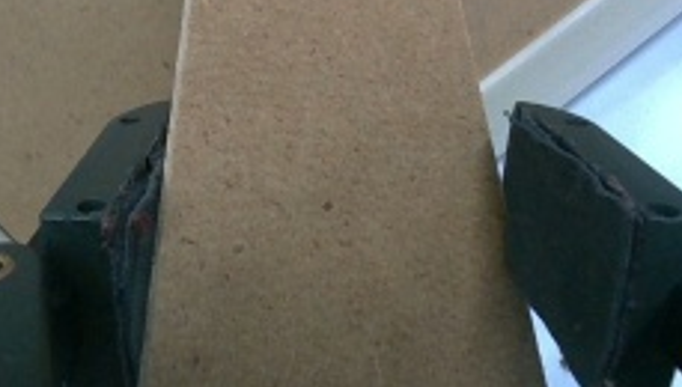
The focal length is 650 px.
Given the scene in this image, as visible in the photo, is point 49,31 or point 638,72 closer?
point 49,31

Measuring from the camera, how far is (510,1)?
0.692 feet

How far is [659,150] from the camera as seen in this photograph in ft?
0.68

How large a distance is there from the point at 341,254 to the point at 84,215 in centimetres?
3.4

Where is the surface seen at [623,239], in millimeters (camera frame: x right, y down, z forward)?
(32, 5, 77)

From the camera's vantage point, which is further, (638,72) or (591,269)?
(638,72)

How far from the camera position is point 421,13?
112mm

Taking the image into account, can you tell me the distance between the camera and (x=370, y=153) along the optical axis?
0.10 m

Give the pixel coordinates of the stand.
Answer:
(326,72)

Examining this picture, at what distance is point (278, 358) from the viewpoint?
8.0 cm

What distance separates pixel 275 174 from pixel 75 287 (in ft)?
0.10

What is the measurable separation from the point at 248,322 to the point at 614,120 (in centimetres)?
17.4

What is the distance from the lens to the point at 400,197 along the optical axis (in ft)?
0.31

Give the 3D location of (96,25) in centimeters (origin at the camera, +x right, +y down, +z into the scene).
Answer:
(-6.2, -4.2, 15.6)

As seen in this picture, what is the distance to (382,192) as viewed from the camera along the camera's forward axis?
0.09 m

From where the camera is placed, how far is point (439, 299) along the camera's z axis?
3.48 inches

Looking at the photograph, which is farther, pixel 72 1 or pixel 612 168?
pixel 72 1
